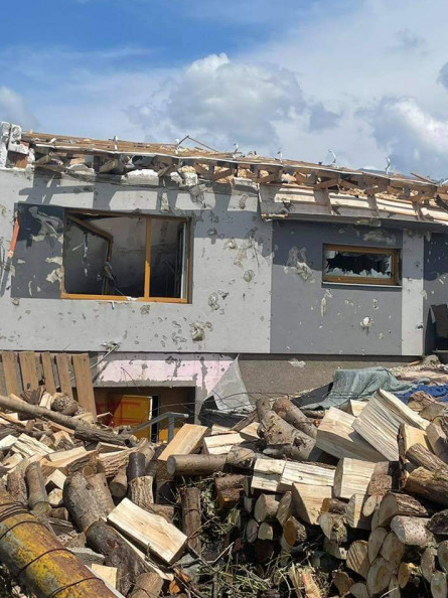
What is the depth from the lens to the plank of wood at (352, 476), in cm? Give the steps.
Edge pixels: (353, 458), (346, 499)
True size across the line of sight: about 25.8 cm
Size in the image = sqrt((353 - 346)^2 + (499 - 458)^2) = 42 px
Focal length: about 880 px
Depth = focal length * true size / size in the image = 880 * 25.8 / 42 = 540.6 cm
